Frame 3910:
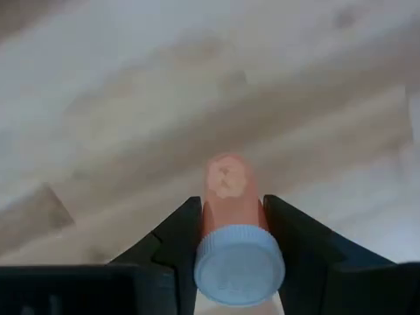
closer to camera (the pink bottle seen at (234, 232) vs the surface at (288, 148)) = pink bottle seen at (234, 232)
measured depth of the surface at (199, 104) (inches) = 7.5
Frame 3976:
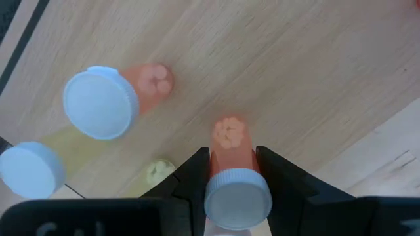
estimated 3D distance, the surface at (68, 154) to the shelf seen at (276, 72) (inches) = 4.4
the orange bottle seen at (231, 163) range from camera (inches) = 3.3
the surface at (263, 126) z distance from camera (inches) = 5.3
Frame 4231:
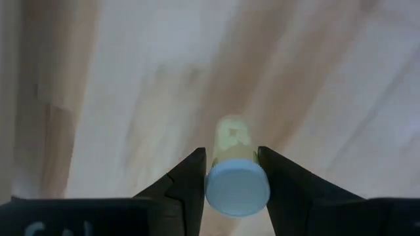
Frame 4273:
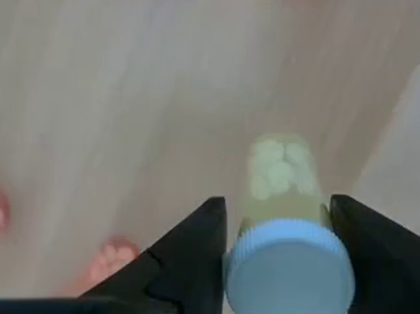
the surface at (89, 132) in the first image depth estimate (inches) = 7.6
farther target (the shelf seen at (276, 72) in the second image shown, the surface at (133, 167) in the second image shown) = surface at (133, 167) in the second image shown
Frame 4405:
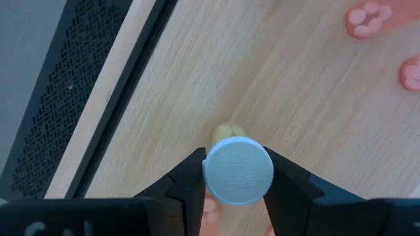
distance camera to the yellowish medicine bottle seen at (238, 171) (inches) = 3.0
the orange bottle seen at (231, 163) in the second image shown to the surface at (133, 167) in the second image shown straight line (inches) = 3.8
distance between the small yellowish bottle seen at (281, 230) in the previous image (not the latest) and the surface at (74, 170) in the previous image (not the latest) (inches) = 4.3
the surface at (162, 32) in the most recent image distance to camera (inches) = 5.2
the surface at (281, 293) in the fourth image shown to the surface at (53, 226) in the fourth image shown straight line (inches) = 4.7
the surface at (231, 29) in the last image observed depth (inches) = 5.1
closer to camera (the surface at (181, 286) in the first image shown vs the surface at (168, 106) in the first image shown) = surface at (181, 286) in the first image shown
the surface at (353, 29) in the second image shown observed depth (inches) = 4.4
